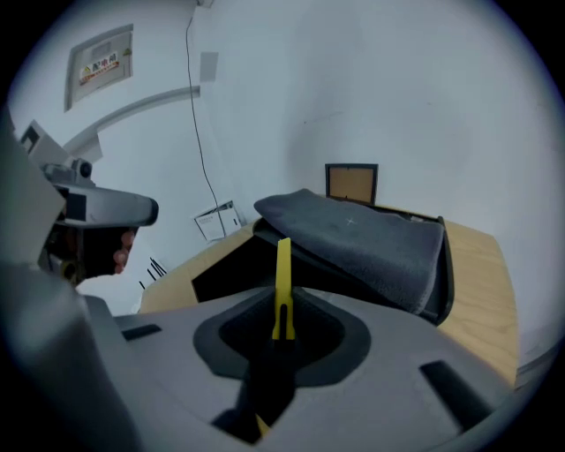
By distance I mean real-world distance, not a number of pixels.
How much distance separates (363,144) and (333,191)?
0.518 ft

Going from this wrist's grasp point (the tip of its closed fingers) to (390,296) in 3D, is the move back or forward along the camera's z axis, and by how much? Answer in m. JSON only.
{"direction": "back", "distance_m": 0.030}

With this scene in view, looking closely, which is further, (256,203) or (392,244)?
(256,203)

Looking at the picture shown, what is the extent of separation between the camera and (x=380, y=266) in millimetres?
89

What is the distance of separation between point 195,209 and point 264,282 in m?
0.826

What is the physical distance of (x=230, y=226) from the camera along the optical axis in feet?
2.732

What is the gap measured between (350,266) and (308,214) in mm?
96

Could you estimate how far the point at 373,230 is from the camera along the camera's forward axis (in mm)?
126

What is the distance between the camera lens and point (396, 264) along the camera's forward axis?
0.273ft

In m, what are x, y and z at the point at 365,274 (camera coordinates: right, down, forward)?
(0.068, 0.043, 0.095)

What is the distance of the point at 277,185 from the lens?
594mm

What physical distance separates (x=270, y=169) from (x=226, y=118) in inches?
19.23

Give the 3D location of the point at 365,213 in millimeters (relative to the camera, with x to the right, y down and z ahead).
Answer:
(110, -13, 161)

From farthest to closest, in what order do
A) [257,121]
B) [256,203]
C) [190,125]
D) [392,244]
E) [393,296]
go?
[190,125] > [257,121] > [256,203] > [392,244] > [393,296]

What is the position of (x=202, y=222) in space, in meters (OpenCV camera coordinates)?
(-0.540, -0.002, 0.814)

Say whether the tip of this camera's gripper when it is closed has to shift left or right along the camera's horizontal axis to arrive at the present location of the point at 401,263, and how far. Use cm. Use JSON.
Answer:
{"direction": "right", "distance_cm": 9.9}

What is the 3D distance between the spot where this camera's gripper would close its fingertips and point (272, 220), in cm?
10.5

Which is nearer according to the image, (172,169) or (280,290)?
(280,290)

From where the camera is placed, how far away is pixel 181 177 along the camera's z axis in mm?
677

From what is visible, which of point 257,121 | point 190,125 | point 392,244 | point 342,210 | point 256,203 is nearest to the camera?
point 392,244

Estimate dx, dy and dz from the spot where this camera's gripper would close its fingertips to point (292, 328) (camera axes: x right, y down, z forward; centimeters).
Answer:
(1.4, 3.0, -1.8)

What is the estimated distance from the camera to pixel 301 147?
40.9 cm

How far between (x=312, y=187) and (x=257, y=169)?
0.346 m

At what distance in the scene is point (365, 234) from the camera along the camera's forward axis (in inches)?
4.92

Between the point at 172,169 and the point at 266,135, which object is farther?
the point at 172,169

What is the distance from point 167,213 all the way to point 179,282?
2.256ft

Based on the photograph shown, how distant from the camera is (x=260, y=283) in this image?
0.628 ft
